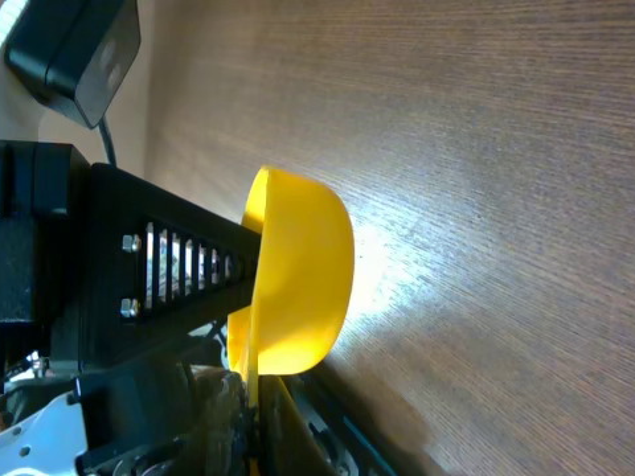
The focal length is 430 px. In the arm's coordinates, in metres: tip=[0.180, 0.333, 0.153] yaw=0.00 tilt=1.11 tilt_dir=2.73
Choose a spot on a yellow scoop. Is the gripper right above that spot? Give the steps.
Yellow scoop: pixel (285, 329)
Where the gripper would land: (610, 313)
Offset right in the picture ~ -0.021 m
Offset up in the picture ~ 0.007 m (measured in the arm's xy plane; from this camera angle, the point appears below the landing spot)
Picture right, in the arm's axes = (cos(yaw), sin(yaw)) = (cos(0.00), sin(0.00)) = (1.000, 0.000)
Picture up, in the arm's axes = (-sin(yaw), cos(yaw)) = (0.000, 1.000)
Move = offset right * picture right + offset up * picture up = -0.021 * (1.000, 0.000) + 0.007 * (0.000, 1.000) = (-0.021, 0.007) m
New position = tip + move = (0.180, 0.333) + (-0.021, 0.007) = (0.159, 0.340) m
Distance to move = sqrt((-0.021)**2 + 0.007**2) = 0.022 m
Lined up (within 0.02 m)? 0.022 >= 0.02, so no
